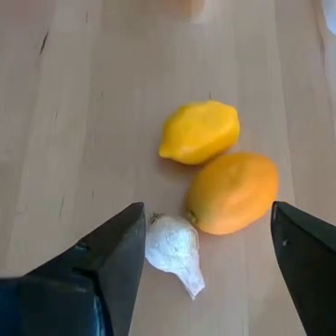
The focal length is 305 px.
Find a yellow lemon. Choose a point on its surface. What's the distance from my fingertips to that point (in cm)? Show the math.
Where the fingertips would meet: pixel (205, 218), depth ≈ 10.9 cm
Yellow lemon: pixel (199, 131), depth ≈ 23.2 cm
Forward = object depth − fingertip depth = 23.2 − 10.9 = 12.3 cm
Right of the fingertips ≈ 0.7 cm
Down from the fingertips ≈ -4.6 cm
Straight-line distance = √(forward² + right² + down²) = √(12.3² + 0.7² + (-4.6)²) = 13.2 cm
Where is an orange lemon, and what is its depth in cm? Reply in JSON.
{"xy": [231, 192], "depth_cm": 20.9}
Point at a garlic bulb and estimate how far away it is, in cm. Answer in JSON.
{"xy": [174, 246], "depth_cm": 20.8}
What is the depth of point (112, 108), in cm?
27.7
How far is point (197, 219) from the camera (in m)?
0.221
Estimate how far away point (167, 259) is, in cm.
21.0
